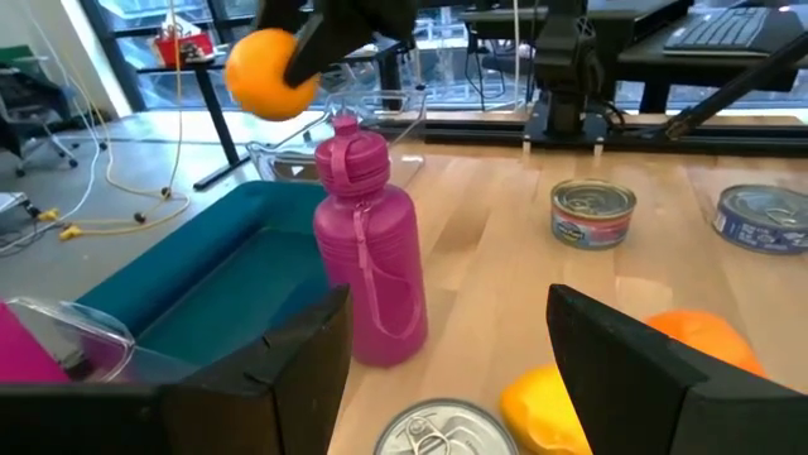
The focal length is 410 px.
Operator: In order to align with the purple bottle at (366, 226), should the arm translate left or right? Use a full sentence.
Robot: Measured against the claw, the purple bottle at (366, 226) lies left.
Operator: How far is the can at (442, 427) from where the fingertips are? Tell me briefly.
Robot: Straight-line range from the fingertips to the can at (442, 427): 18cm.
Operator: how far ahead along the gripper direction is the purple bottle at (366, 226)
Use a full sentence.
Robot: The remaining forward travel before the fingers are even with the purple bottle at (366, 226) is 15cm.
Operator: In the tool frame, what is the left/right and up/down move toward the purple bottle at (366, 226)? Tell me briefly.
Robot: Move 4cm to the left and 3cm down.
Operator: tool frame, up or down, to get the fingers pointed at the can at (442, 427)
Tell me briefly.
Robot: Move the gripper down.
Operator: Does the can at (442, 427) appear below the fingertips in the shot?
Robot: Yes.
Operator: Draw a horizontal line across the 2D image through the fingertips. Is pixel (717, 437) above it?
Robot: No.
